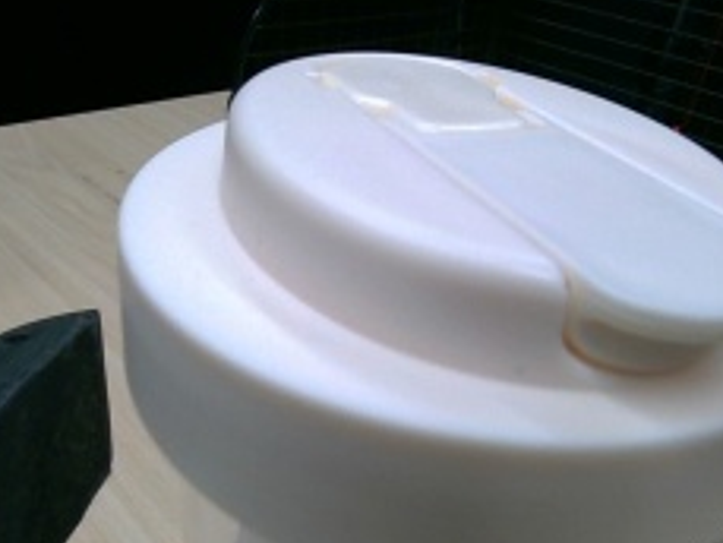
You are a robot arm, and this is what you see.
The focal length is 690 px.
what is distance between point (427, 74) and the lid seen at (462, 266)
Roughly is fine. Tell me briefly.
Looks like 54 millimetres.
